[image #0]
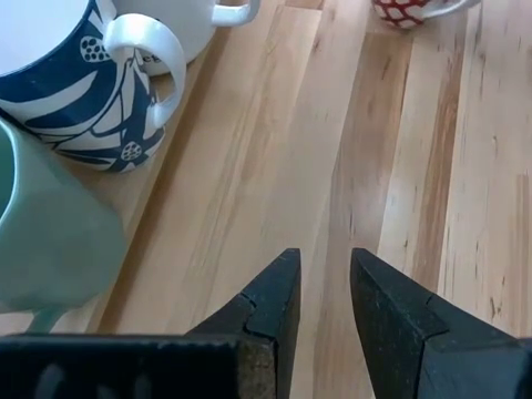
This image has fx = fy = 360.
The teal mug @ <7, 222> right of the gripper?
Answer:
no
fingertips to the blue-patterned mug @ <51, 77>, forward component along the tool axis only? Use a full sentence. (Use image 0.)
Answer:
The blue-patterned mug @ <51, 77> lies ahead of the gripper tips, along the gripper axis, by 6.3 centimetres.
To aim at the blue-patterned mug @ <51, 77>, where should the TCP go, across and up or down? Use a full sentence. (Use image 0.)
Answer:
For the TCP to aim directly at the blue-patterned mug @ <51, 77>, the required in-plane correction is 11.5 centimetres left and 5.4 centimetres up.
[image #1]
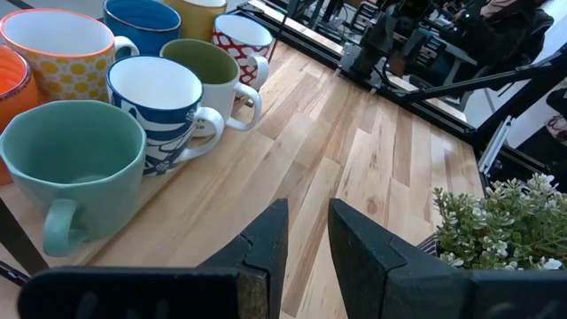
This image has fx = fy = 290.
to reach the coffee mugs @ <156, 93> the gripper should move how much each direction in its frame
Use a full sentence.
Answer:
I can touch the coffee mugs @ <156, 93> with my fingertips by moving 12.8 centimetres left, 2.6 centimetres up and 16.8 centimetres forward.
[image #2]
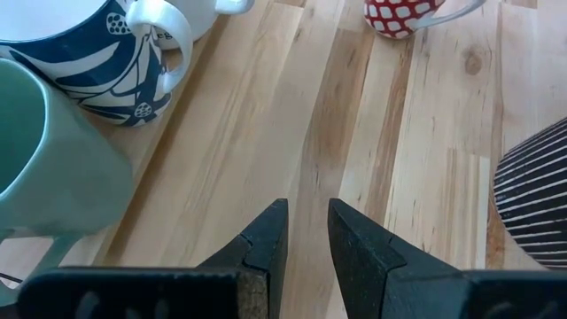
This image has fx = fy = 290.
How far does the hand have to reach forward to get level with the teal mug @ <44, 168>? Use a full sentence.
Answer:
The fingertips would come level with the teal mug @ <44, 168> after a forward move of 2.4 centimetres.
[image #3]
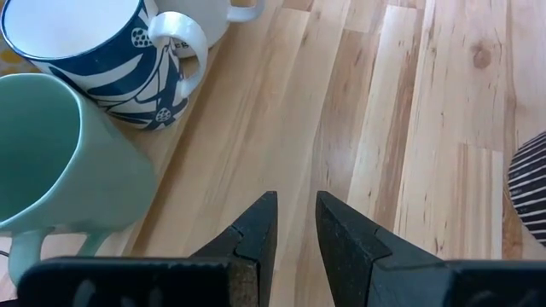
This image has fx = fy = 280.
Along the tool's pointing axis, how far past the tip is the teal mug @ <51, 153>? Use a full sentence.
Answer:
The axial distance from the jaws to the teal mug @ <51, 153> is 8.9 centimetres.
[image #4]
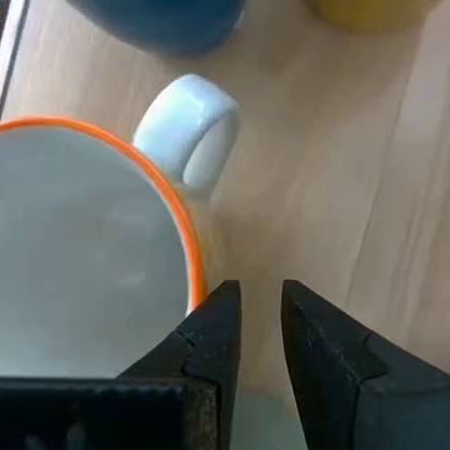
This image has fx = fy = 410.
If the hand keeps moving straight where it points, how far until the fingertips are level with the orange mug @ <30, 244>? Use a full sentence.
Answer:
Projected onto the approach axis, the distance from the fingertips to the orange mug @ <30, 244> comes to 1.2 centimetres.
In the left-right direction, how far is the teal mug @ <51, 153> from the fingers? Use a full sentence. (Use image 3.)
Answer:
The off-center distance of the teal mug @ <51, 153> from the gripper centerline is 17.2 centimetres left.
